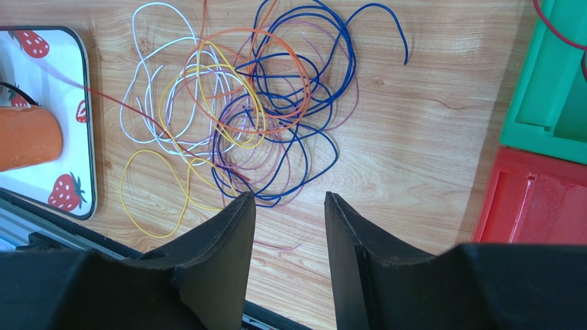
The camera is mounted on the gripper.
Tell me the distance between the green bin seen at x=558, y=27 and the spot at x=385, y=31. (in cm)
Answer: Just about 10.7 centimetres.
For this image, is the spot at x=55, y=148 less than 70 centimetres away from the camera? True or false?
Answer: true
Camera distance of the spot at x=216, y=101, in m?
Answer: Close to 0.316 metres.
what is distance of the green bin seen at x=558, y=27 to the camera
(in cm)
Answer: Roughly 16.7 centimetres from the viewpoint.
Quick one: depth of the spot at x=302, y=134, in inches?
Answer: It's roughly 11.1 inches from the lens.
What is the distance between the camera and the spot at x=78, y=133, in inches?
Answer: 16.5 inches from the camera.
